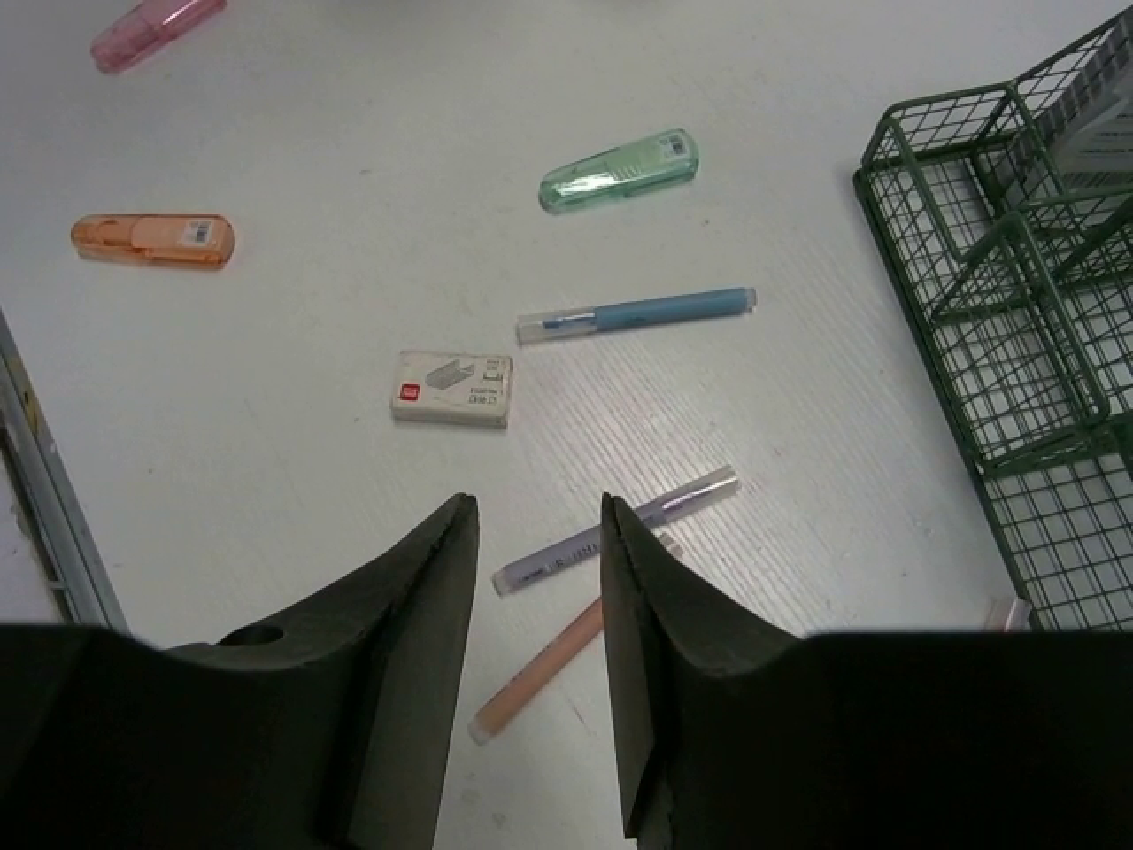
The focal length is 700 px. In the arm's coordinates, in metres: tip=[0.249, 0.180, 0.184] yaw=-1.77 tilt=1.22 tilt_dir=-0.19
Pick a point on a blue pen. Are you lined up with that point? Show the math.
Blue pen: pixel (721, 301)
Spot straight below the gripper: (559, 598)
Error right in the picture ≈ 0.079 m
Error up in the picture ≈ 0.144 m
Picture right, in the arm's axes = (cos(yaw), sin(yaw)) = (cos(-1.77), sin(-1.77)) = (-0.198, -0.980)
Picture up, in the arm's axes = (-sin(yaw), cos(yaw)) = (0.980, -0.198)
Move = error right × picture right + error up × picture up = 0.079 × (-0.198, -0.980) + 0.144 × (0.980, -0.198) = (0.125, -0.106) m
Goal = tip + move = (0.249, 0.180) + (0.125, -0.106) = (0.374, 0.074) m
Length of the move = √(0.125² + (-0.106)²) = 0.164 m
Lined up (within 0.02 m)? 0.164 ≥ 0.02, so no
